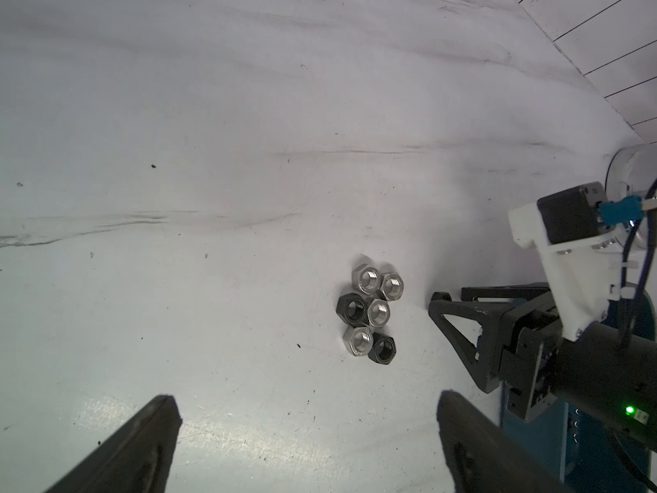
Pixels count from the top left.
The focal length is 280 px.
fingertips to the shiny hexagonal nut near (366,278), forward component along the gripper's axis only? Still 0.153 meters.
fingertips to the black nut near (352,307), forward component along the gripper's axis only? Still 0.137 meters.
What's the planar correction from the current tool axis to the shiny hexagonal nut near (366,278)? You'd move 0.065 meters to the right and 0.051 meters down.
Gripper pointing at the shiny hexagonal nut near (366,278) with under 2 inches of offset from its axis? No
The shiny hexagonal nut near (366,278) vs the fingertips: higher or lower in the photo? The shiny hexagonal nut near (366,278) is higher in the photo.
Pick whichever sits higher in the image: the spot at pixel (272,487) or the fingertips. In the image, the fingertips appear higher than the spot at pixel (272,487).
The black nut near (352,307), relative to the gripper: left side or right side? Right, that's it.
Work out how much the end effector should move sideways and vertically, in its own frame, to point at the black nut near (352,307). The alignment correction needed for the black nut near (352,307) in the gripper frame is 0.051 meters to the right and 0.069 meters down.
